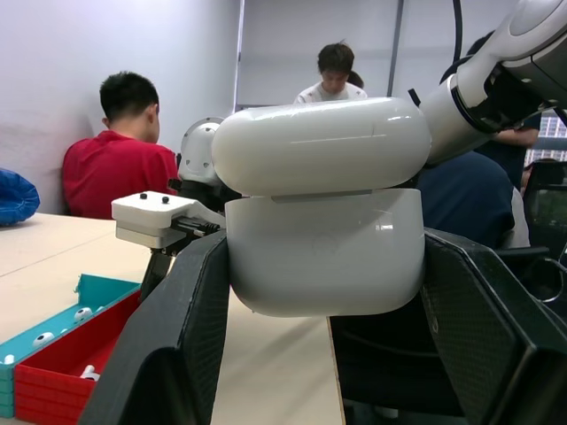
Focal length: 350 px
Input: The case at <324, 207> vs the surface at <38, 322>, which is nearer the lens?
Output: The case at <324, 207> is closer to the camera.
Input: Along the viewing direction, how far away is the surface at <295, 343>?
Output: The surface at <295, 343> sits about 34.6cm away.
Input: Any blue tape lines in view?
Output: No
